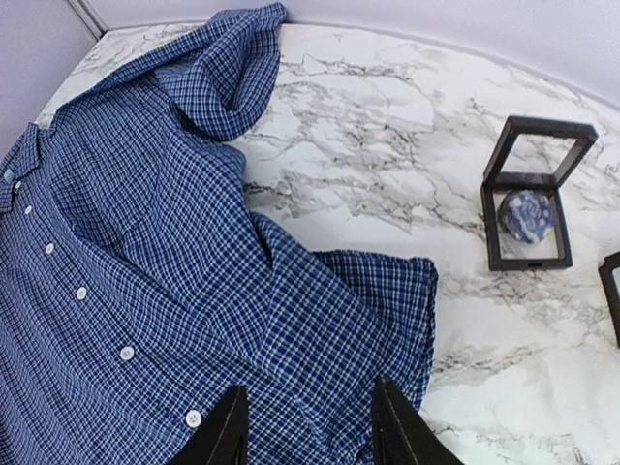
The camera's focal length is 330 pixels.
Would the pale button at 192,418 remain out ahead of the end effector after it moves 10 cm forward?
No.
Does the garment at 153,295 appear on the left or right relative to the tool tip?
In the photo, the garment is found to the left of the gripper.
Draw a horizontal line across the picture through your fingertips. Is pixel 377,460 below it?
Yes.
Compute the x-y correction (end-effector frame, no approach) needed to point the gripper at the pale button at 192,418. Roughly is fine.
You point straight at the pale button at 192,418 after moving 8 cm to the left and 12 cm down.
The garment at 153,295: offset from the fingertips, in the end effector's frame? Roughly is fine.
Measured from the fingertips in the gripper's own frame, the garment at 153,295 lies 11 cm to the left, 6 cm down and 13 cm forward.
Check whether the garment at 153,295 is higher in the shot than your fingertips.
Yes.
